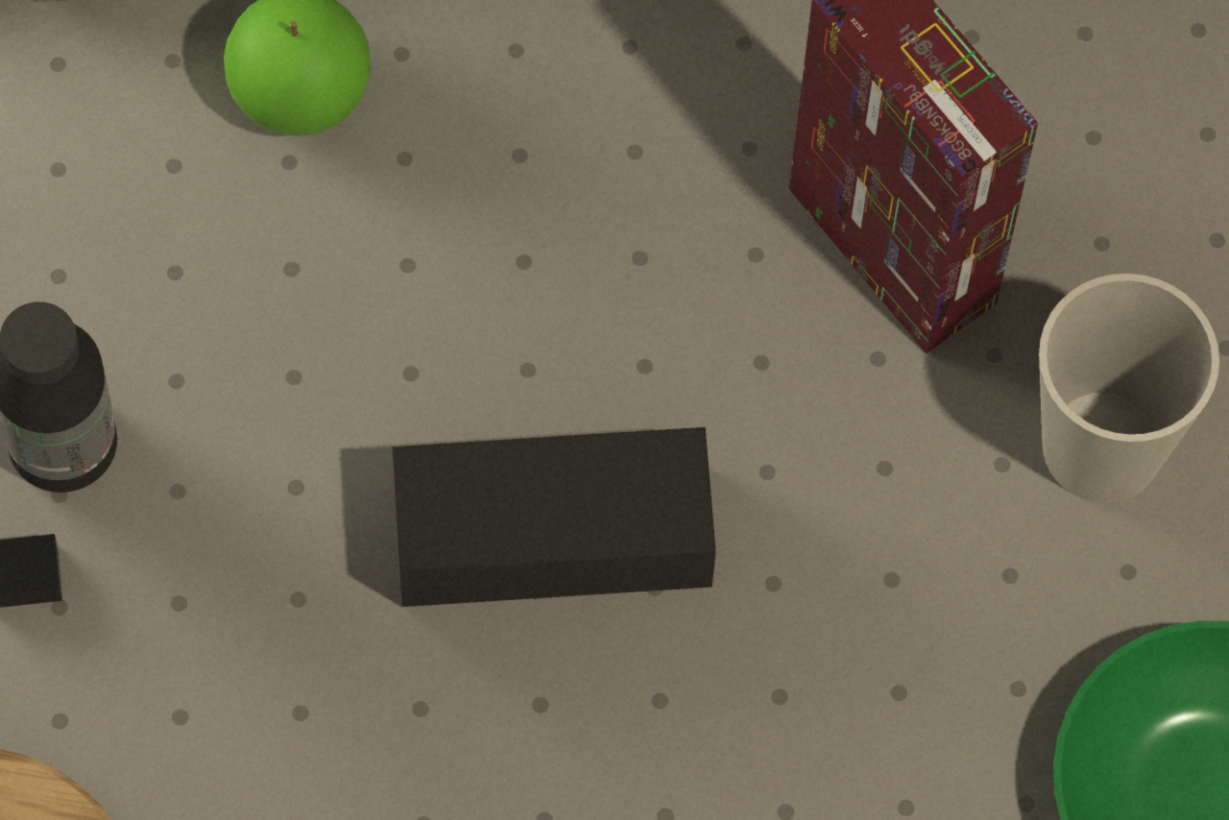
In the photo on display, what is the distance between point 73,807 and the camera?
2.072 m

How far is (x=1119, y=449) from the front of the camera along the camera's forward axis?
2.056 m

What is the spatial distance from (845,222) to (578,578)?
0.188 metres

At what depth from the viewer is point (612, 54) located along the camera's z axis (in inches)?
86.94

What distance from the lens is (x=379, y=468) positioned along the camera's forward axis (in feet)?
7.021

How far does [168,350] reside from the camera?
7.076 feet

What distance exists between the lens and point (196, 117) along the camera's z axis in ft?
7.200

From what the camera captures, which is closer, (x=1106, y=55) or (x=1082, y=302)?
(x=1082, y=302)

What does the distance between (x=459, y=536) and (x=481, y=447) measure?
39 mm

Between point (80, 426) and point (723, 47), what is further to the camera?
point (723, 47)

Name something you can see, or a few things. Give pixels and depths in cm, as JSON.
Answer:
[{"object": "cup", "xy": [1121, 382], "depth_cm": 214.2}]

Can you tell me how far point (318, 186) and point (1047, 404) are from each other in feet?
1.088

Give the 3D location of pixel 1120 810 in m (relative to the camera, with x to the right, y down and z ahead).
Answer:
(0.203, 0.161, 2.088)

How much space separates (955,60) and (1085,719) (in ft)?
0.904

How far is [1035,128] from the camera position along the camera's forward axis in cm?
199.9

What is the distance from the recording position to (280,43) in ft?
7.040

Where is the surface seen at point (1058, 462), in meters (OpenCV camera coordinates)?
(0.181, 0.021, 2.116)
